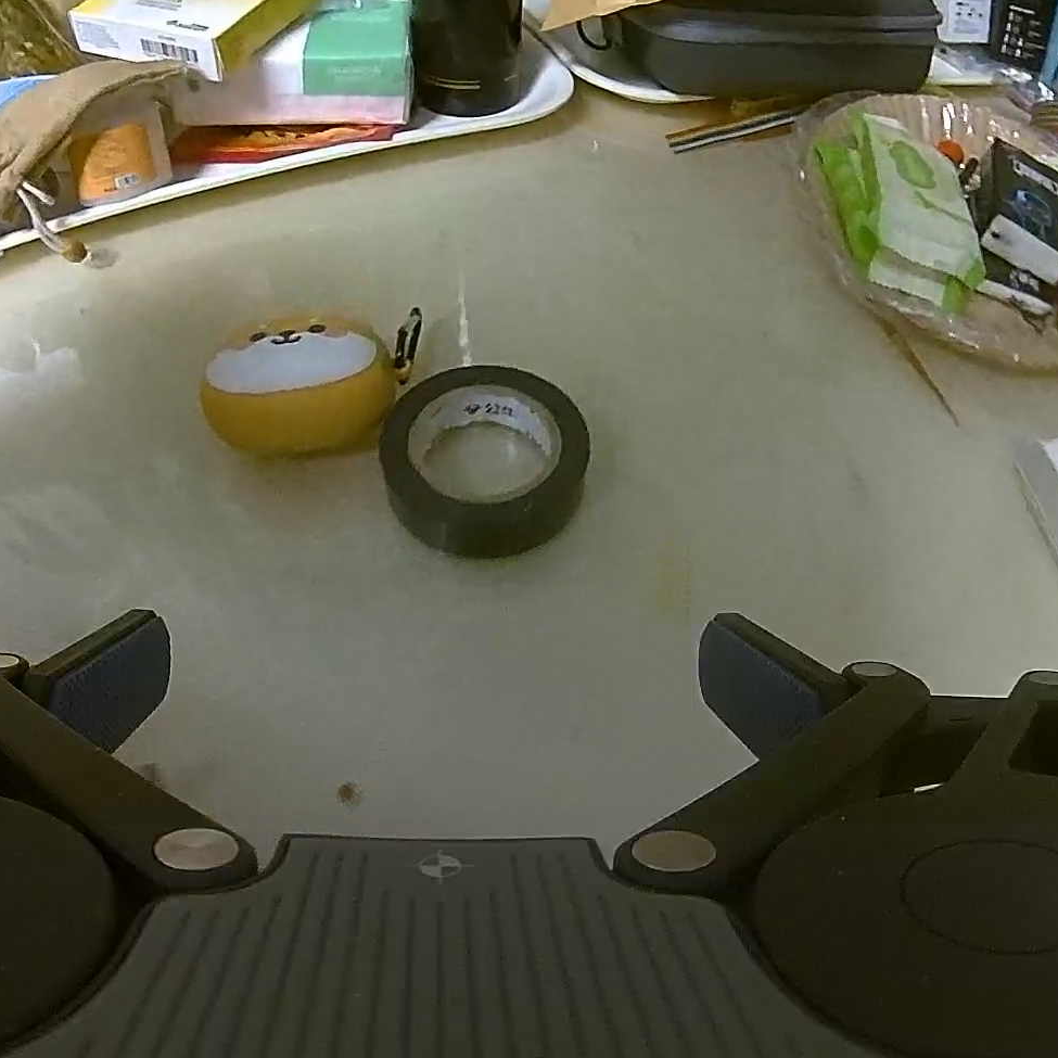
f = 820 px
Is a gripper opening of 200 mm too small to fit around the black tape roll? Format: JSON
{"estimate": false}
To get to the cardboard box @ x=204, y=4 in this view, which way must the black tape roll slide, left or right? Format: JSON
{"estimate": "left"}
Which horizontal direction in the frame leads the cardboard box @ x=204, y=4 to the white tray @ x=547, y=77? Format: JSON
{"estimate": "right"}
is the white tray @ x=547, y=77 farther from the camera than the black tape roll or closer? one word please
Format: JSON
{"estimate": "farther"}
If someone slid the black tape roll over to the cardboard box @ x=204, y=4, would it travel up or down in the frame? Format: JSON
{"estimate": "up"}
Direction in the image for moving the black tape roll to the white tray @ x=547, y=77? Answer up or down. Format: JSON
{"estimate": "up"}
